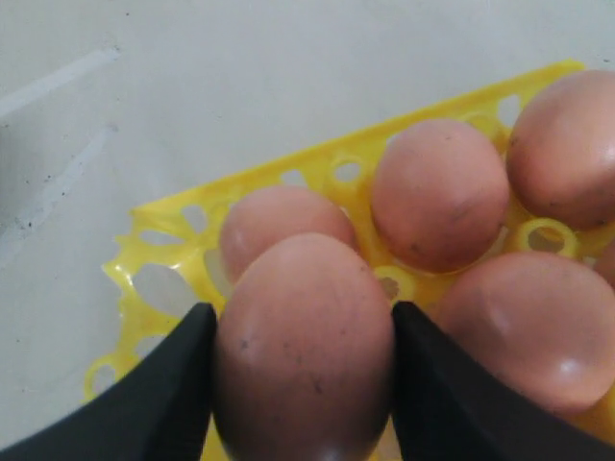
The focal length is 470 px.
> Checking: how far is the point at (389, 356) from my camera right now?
3.9 inches.
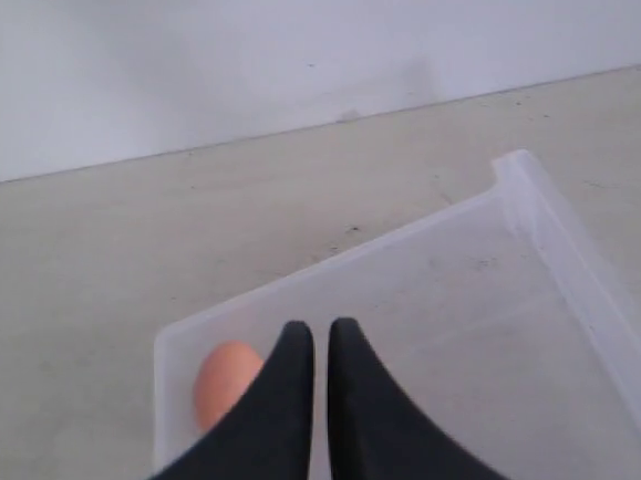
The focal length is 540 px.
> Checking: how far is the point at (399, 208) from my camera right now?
16.0 inches.
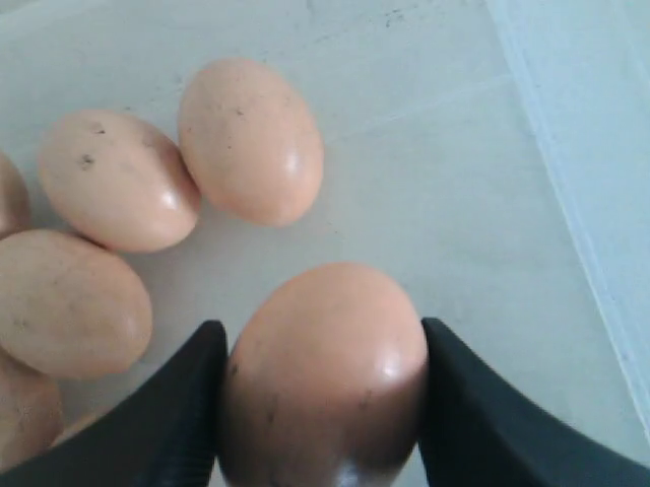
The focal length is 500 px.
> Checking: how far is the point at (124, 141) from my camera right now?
6.1 inches.
